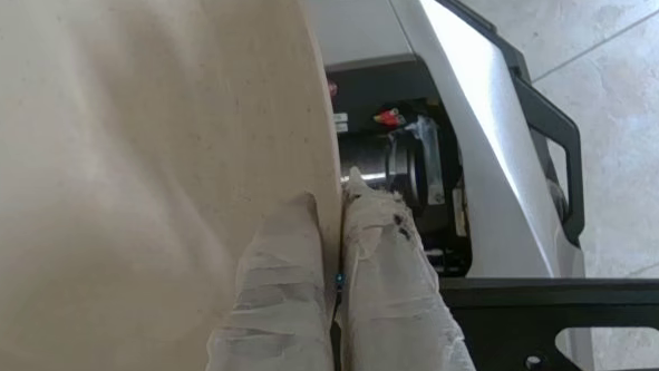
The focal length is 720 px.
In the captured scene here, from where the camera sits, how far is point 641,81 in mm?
1033

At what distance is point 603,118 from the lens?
1.06 meters

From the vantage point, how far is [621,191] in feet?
3.54

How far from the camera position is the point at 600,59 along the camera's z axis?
104.1 cm
